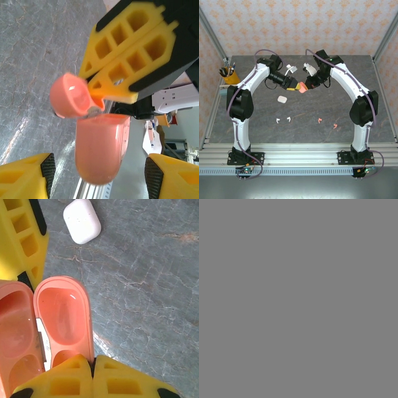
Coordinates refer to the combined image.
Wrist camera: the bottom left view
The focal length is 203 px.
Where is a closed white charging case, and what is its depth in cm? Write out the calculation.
Location: (81, 218)
Edges: (73, 201), (90, 240)
Size in pixels = √((90 - 73)² + (240 - 201)²) = 43 px
Physical size ≈ 5.7 cm
Depth = focal length · physical size / size in pixels = 203 · 5.7 / 43 = 26.9 cm
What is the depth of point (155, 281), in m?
0.251
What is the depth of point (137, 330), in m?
0.263
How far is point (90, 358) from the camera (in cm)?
8.2
